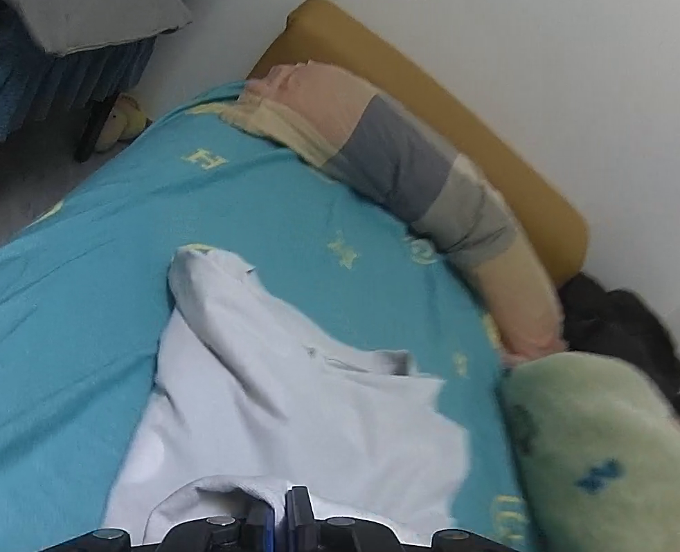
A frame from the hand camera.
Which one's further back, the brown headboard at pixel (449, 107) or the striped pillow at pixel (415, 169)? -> the brown headboard
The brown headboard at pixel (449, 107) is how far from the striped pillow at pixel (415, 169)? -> 35.6 cm
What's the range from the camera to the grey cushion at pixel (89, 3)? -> 62.5 cm
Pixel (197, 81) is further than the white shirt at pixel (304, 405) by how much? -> 79.7 cm
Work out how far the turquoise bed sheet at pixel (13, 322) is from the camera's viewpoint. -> 26.6 cm
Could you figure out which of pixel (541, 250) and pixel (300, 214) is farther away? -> pixel (541, 250)
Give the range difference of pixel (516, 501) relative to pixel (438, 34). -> -51.6 cm
